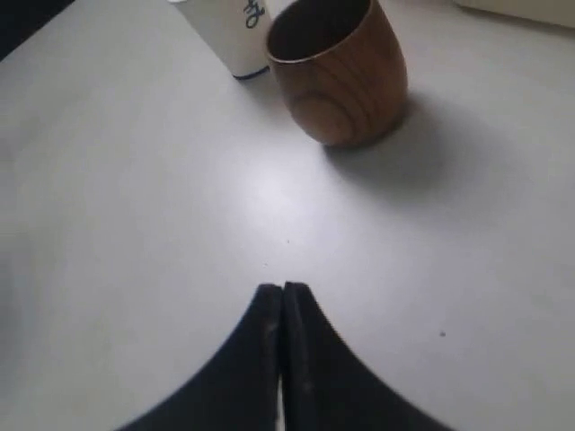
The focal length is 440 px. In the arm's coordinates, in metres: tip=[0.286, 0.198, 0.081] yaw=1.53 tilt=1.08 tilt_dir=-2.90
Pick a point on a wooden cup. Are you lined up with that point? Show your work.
Wooden cup: pixel (336, 71)
Where the gripper would land, going straight down: (389, 398)
Error right in the image: about 0.011 m (measured in the arm's xy plane; from this camera angle, the point appears left of the landing spot)
Error up in the image: about 0.142 m
Image right, in the arm's axes = (cos(yaw), sin(yaw)) = (cos(1.53), sin(1.53)) = (0.041, 0.999)
Image up, in the arm's axes = (-sin(yaw), cos(yaw)) = (-0.999, 0.041)
Move = error right * image right + error up * image up = 0.011 * (0.041, 0.999) + 0.142 * (-0.999, 0.041) = (-0.141, 0.017) m
Target = tip + move = (0.286, 0.198) + (-0.141, 0.017) = (0.145, 0.215) m
Length of the move = sqrt((-0.141)^2 + 0.017^2) = 0.142 m
Lined up (within 0.02 m)? 0.142 >= 0.02, so no
